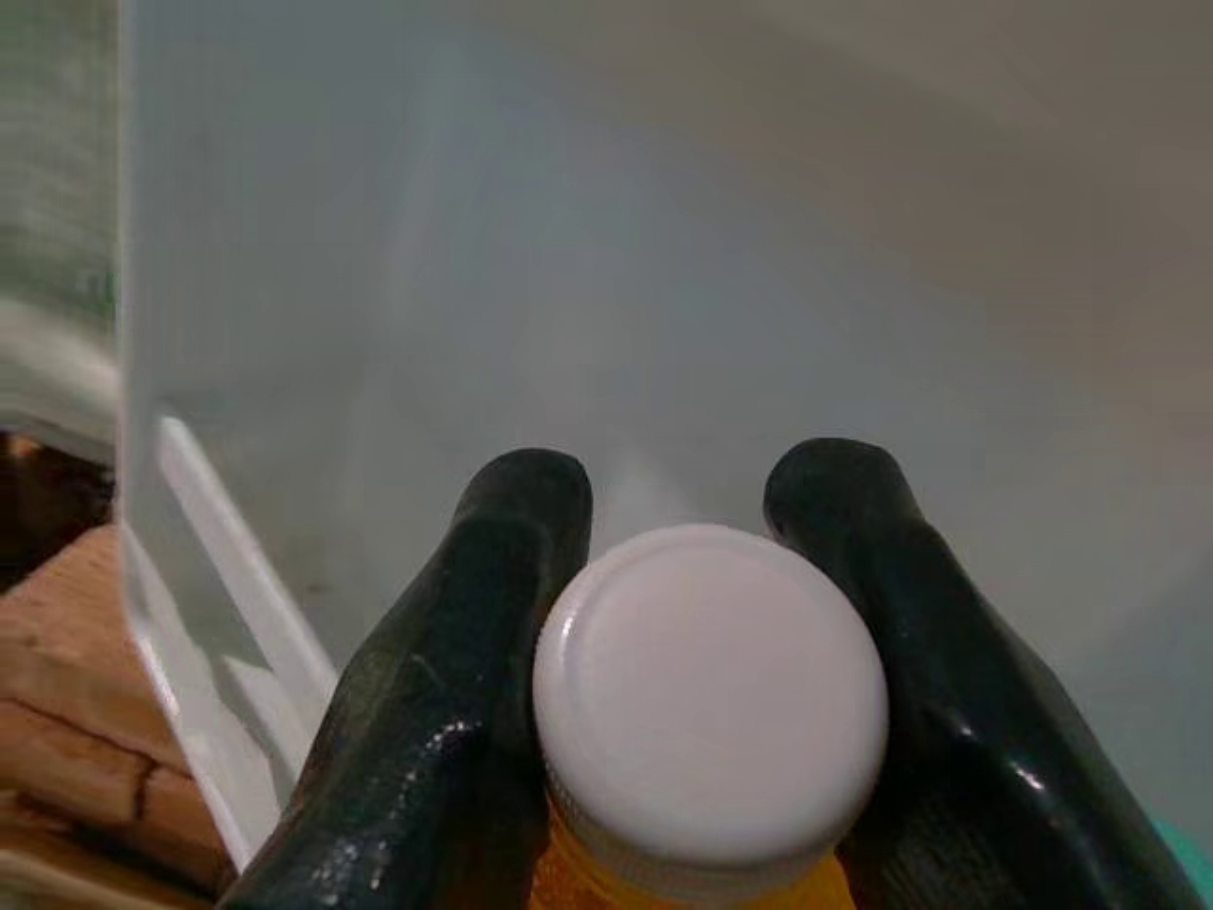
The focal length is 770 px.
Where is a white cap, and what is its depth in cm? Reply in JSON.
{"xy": [713, 709], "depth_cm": 6.0}
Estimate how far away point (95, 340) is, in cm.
52.0
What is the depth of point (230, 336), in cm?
26.4
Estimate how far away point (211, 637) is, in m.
0.294
